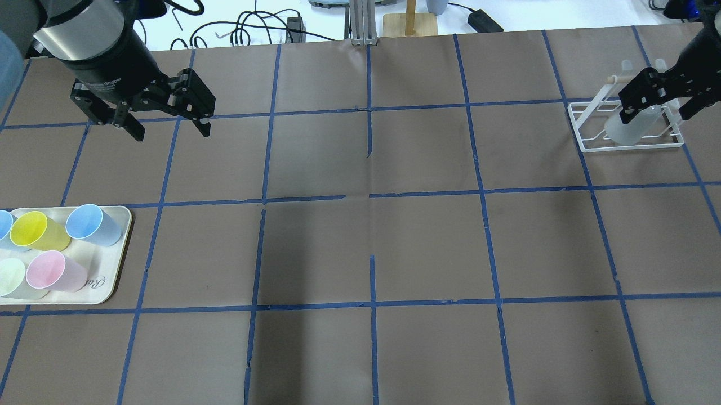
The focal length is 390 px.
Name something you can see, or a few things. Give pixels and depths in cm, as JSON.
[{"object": "aluminium frame post", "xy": [363, 12], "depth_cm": 97.2}, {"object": "wooden mug tree stand", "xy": [410, 23], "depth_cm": 114.1}, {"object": "pink plastic cup", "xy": [51, 270], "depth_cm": 80.9}, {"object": "yellow plastic cup", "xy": [32, 228], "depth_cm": 84.1}, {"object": "black power adapter", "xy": [479, 20], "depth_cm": 116.4}, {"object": "pale green plastic cup", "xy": [13, 279], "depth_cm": 80.2}]
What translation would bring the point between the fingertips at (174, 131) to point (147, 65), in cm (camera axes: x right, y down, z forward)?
3.1, -4.8, -12.2
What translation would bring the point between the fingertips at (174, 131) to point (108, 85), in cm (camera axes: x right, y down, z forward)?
0.2, -2.2, -14.1
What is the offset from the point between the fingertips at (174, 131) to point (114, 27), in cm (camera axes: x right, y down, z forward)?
2.7, -6.6, -17.3
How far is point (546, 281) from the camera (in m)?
0.786
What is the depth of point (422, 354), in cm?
74.1
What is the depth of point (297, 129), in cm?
97.5
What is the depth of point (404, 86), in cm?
100.2
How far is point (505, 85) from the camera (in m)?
0.988
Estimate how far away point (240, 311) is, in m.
0.796
